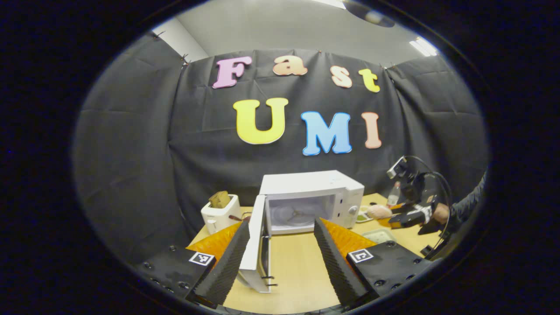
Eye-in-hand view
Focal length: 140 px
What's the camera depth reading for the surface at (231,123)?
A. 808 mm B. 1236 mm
A.
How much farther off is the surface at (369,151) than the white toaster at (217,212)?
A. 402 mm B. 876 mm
A.
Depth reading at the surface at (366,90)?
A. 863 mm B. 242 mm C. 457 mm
A.
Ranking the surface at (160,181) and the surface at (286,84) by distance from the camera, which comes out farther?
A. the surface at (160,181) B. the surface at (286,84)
B.
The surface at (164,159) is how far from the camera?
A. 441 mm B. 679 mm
B.
